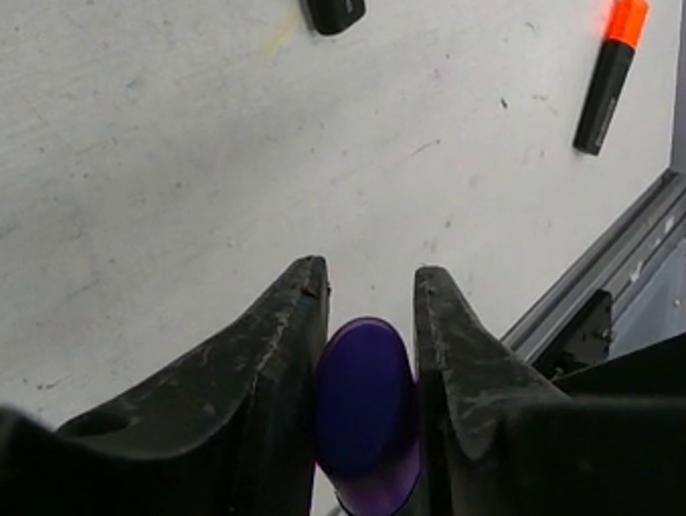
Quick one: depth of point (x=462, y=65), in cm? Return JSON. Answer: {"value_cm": 38.1}
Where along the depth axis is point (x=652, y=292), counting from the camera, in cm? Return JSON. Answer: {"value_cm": 71.1}
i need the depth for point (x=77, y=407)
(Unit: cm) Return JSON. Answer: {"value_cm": 26.5}
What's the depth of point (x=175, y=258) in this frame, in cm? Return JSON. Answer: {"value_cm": 27.9}
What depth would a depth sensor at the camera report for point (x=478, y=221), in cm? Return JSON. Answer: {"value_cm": 43.3}
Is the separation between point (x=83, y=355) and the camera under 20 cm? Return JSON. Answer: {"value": false}
